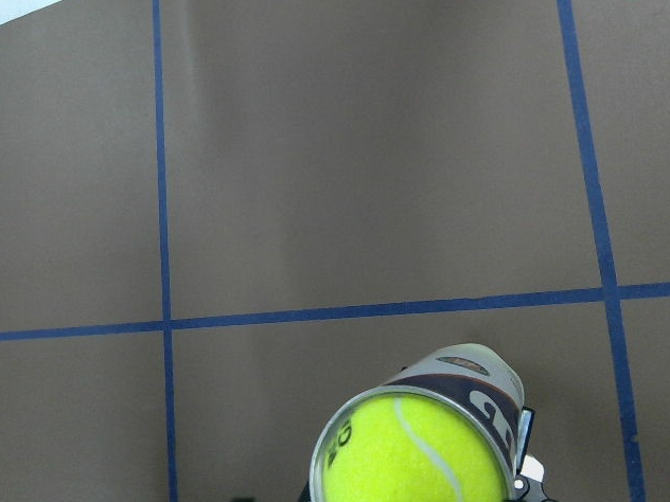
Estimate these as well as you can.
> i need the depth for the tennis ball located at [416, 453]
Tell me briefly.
The tennis ball located at [416, 453] sits about 17.0cm away.
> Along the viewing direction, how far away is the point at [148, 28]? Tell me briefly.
Approximately 54.1cm.
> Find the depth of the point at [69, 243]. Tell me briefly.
Its depth is about 56.2cm.
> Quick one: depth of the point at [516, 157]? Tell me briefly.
Approximately 39.0cm.
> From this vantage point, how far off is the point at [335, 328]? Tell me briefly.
Close to 43.6cm.
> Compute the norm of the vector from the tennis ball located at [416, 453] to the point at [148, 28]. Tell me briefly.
I'd say 54.2cm.
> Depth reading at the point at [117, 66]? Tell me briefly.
Roughly 55.4cm from the viewpoint.
